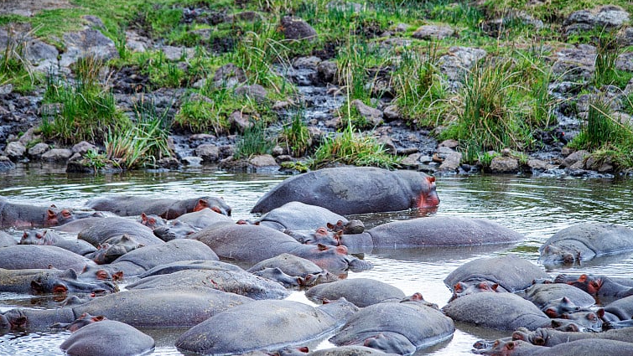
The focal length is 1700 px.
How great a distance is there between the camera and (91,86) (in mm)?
28268

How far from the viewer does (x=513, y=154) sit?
2523 cm

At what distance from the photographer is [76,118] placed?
27.2 meters

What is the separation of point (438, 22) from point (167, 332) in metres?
28.9

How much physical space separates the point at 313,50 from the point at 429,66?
5830 mm

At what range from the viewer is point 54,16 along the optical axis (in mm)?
37543

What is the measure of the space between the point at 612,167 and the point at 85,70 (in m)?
9.36

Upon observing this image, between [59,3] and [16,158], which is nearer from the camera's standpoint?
[16,158]

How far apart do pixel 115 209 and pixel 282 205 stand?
205cm

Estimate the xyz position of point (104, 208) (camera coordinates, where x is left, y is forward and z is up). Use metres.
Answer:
(2.22, 17.76, -0.32)

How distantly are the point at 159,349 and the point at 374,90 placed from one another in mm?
22323

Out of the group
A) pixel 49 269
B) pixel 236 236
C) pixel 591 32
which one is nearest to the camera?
pixel 49 269

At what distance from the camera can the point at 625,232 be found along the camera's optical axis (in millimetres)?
14073

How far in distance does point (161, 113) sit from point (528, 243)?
15277mm

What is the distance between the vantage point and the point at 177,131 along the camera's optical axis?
28.8 meters

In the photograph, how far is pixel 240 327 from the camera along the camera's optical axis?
8537mm

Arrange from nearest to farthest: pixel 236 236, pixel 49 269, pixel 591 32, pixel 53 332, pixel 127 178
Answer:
1. pixel 53 332
2. pixel 49 269
3. pixel 236 236
4. pixel 127 178
5. pixel 591 32

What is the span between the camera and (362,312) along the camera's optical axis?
912 centimetres

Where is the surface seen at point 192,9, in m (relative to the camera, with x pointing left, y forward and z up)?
(3.09, 42.34, 4.20)

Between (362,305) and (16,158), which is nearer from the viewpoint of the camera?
(362,305)

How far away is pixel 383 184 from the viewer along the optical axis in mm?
18331

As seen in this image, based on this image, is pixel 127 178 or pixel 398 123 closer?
pixel 127 178

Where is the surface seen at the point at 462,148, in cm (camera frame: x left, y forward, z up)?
(-224, 2610, 45)
